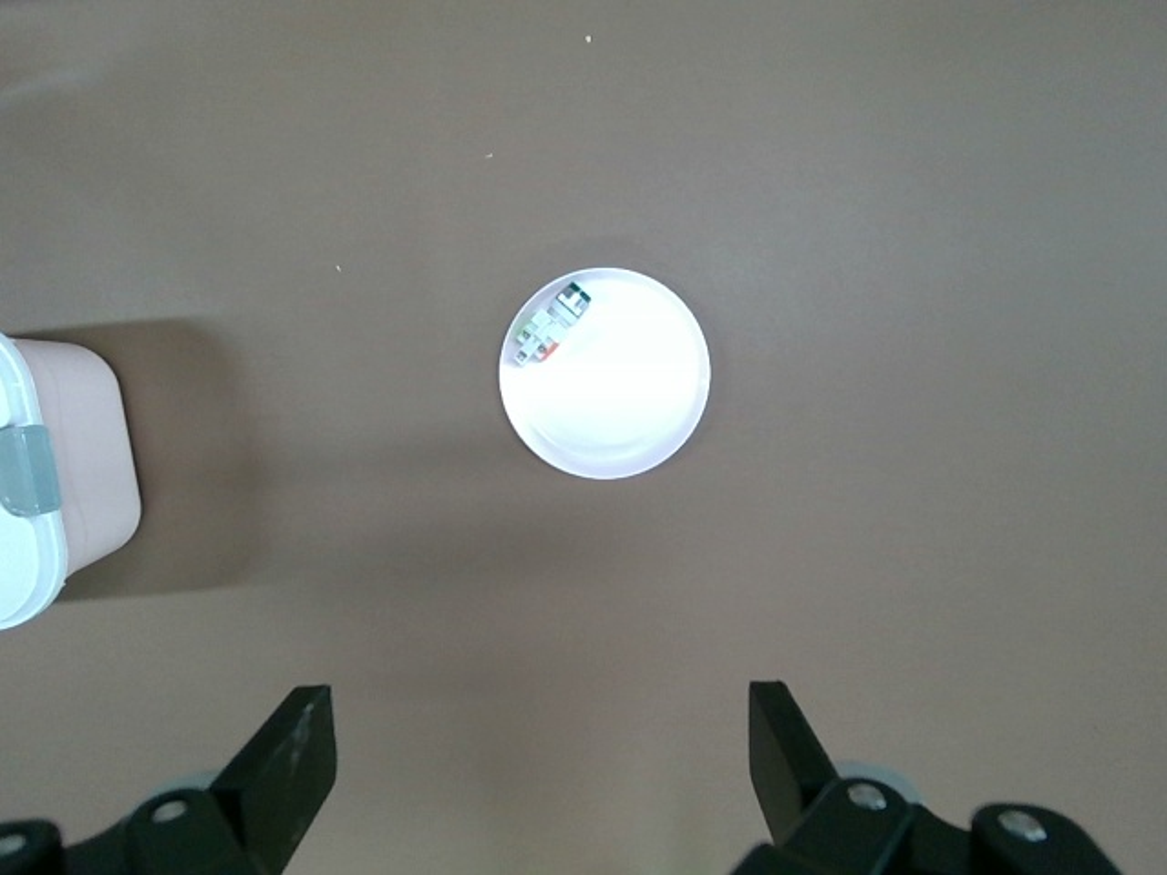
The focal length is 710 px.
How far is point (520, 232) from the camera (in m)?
0.623
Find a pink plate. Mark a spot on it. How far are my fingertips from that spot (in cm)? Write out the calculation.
Where the fingertips would meet: pixel (541, 697), depth ≈ 16.4 cm
Pink plate: pixel (620, 391), depth ≈ 63.0 cm
Ahead = object depth - fingertip depth = 63.0 - 16.4 = 46.6 cm
Right of the fingertips ≈ 4.0 cm
Down from the fingertips ≈ -10.4 cm
Straight-line distance = √(ahead² + right² + down²) = √(46.6² + 4.0² + (-10.4)²) = 47.9 cm
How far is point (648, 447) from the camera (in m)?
0.634
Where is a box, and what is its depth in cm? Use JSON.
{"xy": [55, 474], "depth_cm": 51.8}
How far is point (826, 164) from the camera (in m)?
0.605
